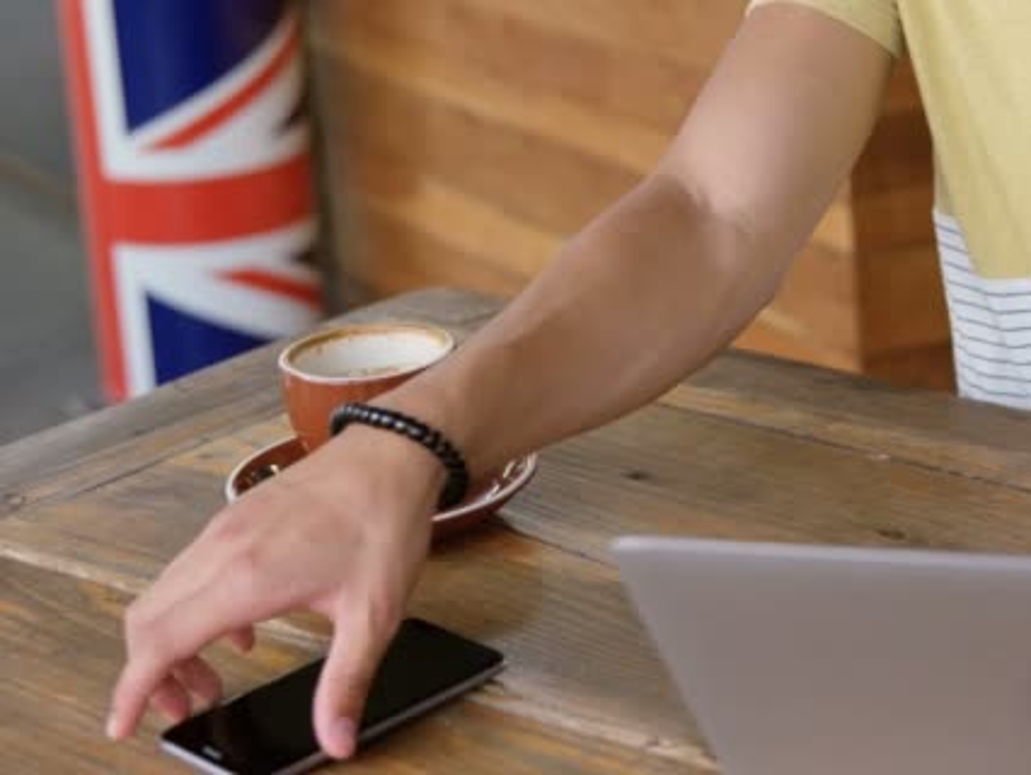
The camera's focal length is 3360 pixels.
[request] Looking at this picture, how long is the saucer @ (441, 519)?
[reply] 14 centimetres
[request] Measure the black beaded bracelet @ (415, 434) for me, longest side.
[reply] 7 centimetres
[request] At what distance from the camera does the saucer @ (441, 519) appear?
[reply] 167 centimetres
